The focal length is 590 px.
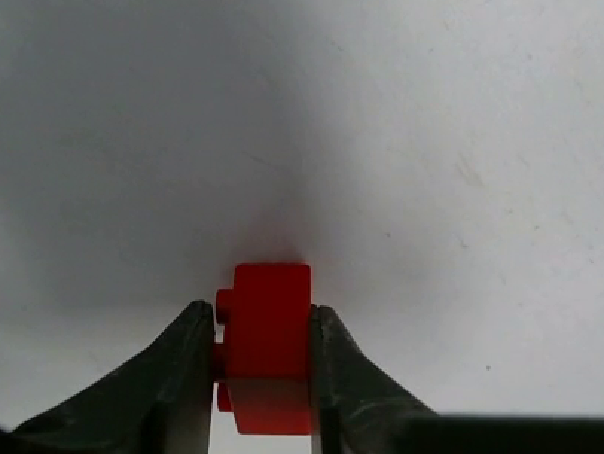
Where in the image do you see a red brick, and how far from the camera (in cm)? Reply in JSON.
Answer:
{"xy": [268, 305], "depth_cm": 13.9}

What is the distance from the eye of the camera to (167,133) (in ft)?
0.380

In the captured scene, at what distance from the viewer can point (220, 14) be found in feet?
0.327

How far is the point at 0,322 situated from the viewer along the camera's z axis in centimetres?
15.3

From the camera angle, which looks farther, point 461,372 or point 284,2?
point 461,372

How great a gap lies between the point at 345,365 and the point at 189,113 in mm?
56

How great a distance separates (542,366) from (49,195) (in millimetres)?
174

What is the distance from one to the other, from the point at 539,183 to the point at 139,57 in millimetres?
94

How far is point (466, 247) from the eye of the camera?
0.154m

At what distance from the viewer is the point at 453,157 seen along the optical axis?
130 mm

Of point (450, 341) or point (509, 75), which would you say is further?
point (450, 341)

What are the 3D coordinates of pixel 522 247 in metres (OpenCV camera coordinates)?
(0.059, 0.006, 0.157)

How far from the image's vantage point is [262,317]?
5.39 inches

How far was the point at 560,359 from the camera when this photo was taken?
0.676 feet

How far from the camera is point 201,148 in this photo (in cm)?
12.0

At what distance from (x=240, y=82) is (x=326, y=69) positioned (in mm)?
16

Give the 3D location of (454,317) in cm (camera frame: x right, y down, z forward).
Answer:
(4.6, 2.8, 17.8)

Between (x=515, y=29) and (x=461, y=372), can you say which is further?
(x=461, y=372)
